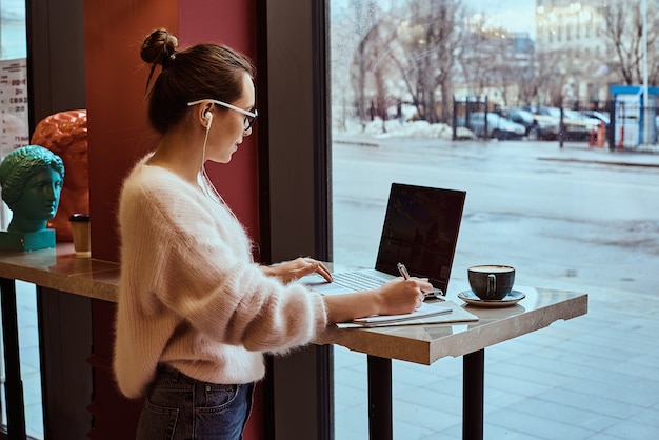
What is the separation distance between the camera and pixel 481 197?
240cm

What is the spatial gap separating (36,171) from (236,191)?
730mm

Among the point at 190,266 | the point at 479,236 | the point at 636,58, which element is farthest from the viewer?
the point at 479,236

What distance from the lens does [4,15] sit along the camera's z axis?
158 inches

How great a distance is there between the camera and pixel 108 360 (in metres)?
2.78

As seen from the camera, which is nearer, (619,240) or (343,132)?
(619,240)

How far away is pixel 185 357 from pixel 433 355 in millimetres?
485

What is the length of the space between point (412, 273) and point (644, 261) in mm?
580

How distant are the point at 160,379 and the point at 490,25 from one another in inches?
50.5

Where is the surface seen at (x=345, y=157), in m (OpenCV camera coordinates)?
(0.05, -0.19, 2.71)

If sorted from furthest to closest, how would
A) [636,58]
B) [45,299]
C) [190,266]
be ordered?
[45,299]
[636,58]
[190,266]

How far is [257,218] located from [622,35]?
1.27 m

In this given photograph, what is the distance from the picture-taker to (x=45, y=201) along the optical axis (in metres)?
2.99

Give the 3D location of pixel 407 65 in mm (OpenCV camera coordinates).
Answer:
(227, -447, 2525)

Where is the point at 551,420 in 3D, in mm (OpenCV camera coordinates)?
(579, 524, 2277)

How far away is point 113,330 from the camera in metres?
2.77

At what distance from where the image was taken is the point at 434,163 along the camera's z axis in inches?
98.7

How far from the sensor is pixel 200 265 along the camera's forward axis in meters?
1.59

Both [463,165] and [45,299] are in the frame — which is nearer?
[463,165]

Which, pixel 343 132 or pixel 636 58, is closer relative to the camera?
pixel 636 58

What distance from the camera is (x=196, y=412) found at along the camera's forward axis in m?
1.73

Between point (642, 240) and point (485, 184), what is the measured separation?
0.46m

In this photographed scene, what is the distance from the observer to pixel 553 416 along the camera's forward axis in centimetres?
228
